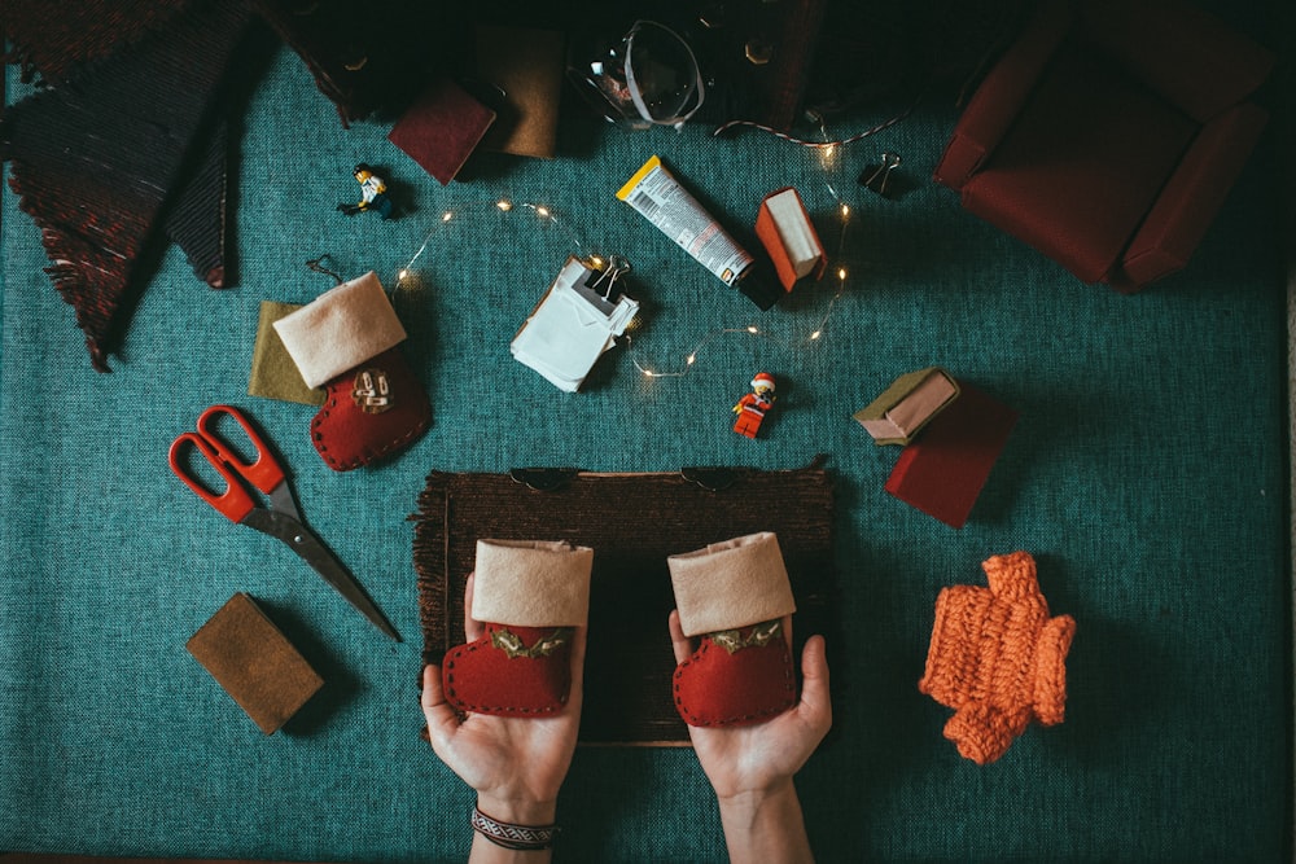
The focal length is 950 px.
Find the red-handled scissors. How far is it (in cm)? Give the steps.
Pixel: (259, 514)
Edges: (195, 432), (399, 639)
Size in pixels = √((399 - 195)² + (639 - 432)²) = 291 px
True size ≈ 18.9 cm
Depth = focal length × true size / size in pixels = 950 × 18.9 / 291 = 61.7 cm
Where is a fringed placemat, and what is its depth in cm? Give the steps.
Pixel: (622, 565)
Edges: (416, 569), (832, 561)
Size in pixels = √((832 - 416)² + (569 - 561)²) = 416 px
True size ≈ 26.8 cm
Depth = focal length × true size / size in pixels = 950 × 26.8 / 416 = 61.2 cm
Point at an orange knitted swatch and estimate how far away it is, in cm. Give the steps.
Pixel: (998, 658)
Edges: (983, 764), (1014, 552)
Size in pixels = √((1014 - 983)² + (764 - 552)²) = 214 px
True size ≈ 13.2 cm
Depth = focal length × true size / size in pixels = 950 × 13.2 / 214 = 58.6 cm
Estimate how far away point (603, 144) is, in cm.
62.5
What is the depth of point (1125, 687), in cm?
61.2
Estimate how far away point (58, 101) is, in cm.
61.3
